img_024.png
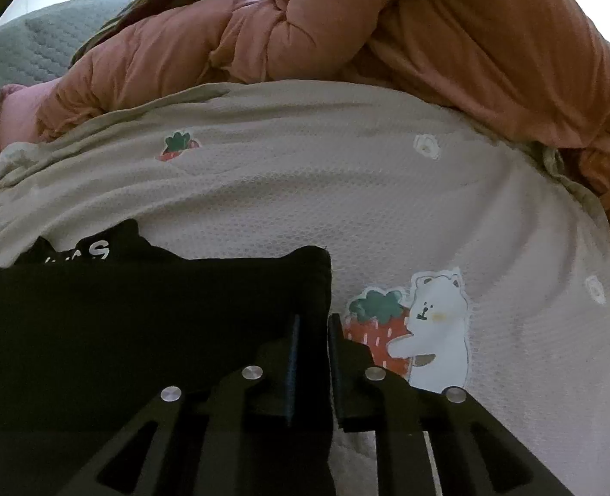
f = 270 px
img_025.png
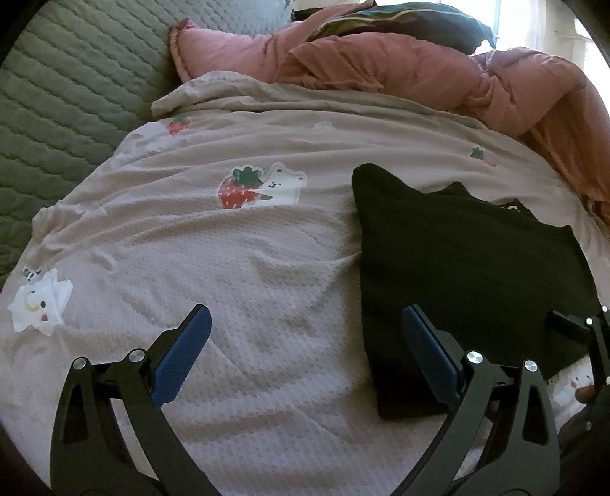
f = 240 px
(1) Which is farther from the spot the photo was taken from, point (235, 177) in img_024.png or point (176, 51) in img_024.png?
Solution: Point (176, 51) in img_024.png is deeper.
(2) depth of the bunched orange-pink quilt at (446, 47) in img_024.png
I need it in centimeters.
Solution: Its depth is about 24.7 cm.
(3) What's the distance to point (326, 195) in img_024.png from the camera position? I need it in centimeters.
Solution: The depth is 20.4 cm.
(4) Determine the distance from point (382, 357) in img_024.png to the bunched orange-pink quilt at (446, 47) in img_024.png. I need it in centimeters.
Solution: roughly 39.1 cm
